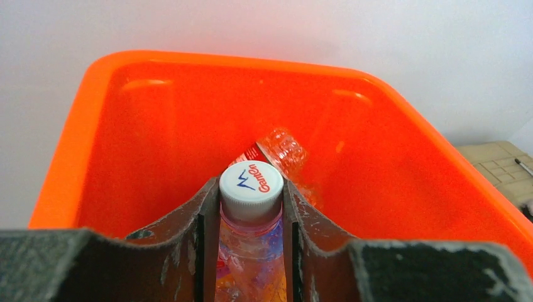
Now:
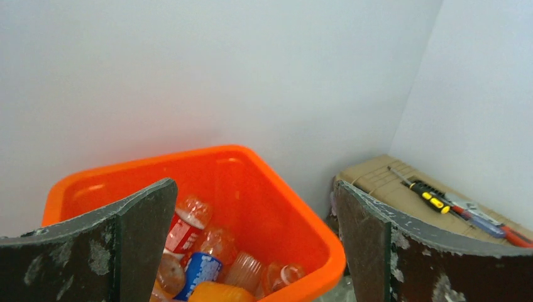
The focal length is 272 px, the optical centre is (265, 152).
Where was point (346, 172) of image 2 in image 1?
[459, 151]
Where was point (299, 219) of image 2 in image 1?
[498, 227]
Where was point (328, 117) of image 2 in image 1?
[478, 70]
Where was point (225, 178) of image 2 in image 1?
[334, 119]
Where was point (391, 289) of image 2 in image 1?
on the gripper
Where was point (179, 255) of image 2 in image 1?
hidden
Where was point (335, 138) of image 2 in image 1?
[465, 104]
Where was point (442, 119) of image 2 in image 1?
out of view
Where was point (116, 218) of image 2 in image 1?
on the gripper
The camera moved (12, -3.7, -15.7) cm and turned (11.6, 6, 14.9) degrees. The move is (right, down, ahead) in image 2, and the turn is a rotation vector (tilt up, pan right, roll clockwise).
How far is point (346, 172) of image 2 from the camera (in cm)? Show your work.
Same point in image 1: (459, 151)
Lens distortion: small
Without the rotation = (459, 151) rotated by (-11.6, -6, -14.9) degrees = (420, 161)
Disparity in x = 420 − 346 = 74 px
Pixels from centre = 420 − 265 = 155 px
Depth = (focal length × move right − pixels from centre × move ahead) ÷ disparity = (272 × 12 − 155 × (-15.7)) ÷ 74 = (3264 − (-2433.5)) ÷ 74 = 5697.5 ÷ 74 = 77.0 cm
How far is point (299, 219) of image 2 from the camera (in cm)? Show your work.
Same point in image 1: (498, 227)
Lens distortion: small
Without the rotation = (498, 227) rotated by (-11.6, -6, -14.9) degrees = (481, 221)
Disparity in x = 481 − 299 = 182 px
Pixels from centre = 481 − 265 = 216 px
Depth = (focal length × move right − pixels from centre × move ahead) ÷ disparity = (272 × 12 − 216 × (-15.7)) ÷ 182 = (3264 − (-3391.2)) ÷ 182 = 6655.2 ÷ 182 = 36.6 cm
